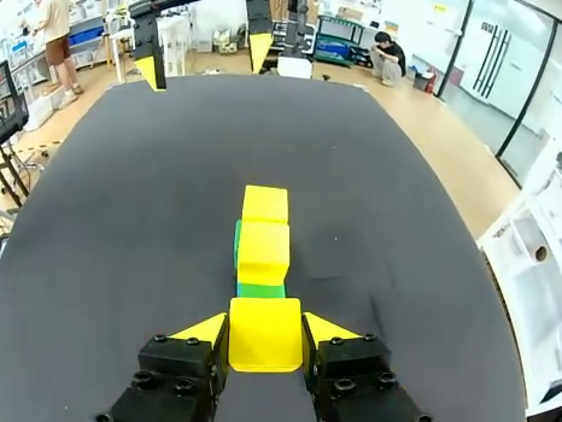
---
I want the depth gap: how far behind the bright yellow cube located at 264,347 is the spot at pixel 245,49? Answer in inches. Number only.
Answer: 124.2
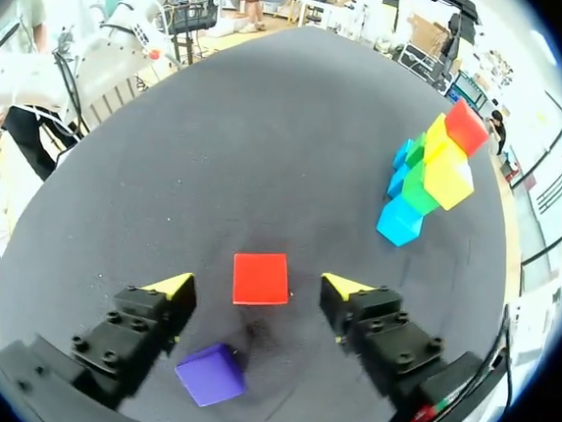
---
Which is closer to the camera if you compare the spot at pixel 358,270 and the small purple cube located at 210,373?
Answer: small purple cube located at 210,373
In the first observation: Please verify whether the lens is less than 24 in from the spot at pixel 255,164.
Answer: yep
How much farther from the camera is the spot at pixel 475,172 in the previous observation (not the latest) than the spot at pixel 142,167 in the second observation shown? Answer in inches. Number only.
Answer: 72.3
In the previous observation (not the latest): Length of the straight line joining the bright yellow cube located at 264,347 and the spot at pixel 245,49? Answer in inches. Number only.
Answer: 159.1
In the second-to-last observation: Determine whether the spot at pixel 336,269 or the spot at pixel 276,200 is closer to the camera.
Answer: spot at pixel 276,200
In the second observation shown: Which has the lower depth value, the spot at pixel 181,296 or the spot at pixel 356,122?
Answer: spot at pixel 181,296
